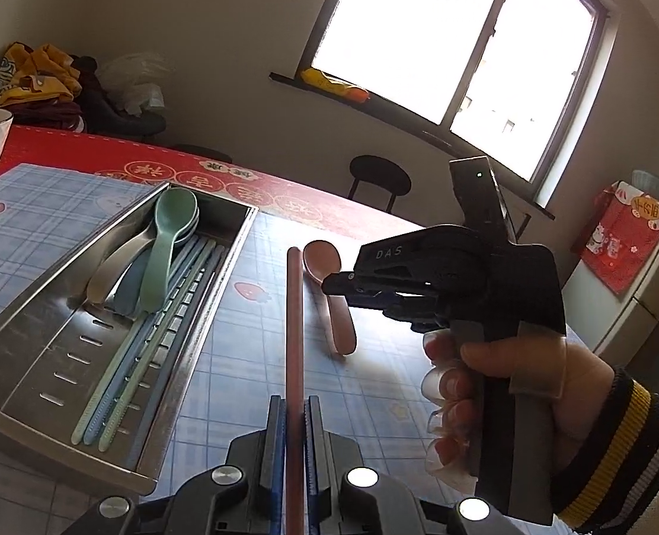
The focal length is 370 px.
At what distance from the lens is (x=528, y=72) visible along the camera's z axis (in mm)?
1473

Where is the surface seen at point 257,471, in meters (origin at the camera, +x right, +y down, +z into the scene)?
(-0.017, 0.050, 0.078)

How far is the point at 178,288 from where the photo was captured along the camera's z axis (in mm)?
245

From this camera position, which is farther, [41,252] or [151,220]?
[151,220]

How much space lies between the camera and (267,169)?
1.317m

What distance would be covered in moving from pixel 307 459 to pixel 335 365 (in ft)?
0.522

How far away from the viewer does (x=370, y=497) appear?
0.222ft

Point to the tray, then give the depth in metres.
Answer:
(201, 333), 0.162 metres

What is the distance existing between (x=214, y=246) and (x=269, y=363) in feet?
0.448

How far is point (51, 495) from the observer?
3.64 inches

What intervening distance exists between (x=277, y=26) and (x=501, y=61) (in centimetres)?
107.4

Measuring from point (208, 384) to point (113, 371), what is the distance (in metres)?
0.054

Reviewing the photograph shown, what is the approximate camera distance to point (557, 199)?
1.684 meters

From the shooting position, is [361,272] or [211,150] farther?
[211,150]

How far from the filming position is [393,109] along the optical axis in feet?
4.674

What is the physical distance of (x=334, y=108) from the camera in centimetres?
126.6

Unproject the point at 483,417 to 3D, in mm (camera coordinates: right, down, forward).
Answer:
(78, 71, 157)

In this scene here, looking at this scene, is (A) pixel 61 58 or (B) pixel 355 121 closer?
(A) pixel 61 58

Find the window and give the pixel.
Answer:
(450,19)
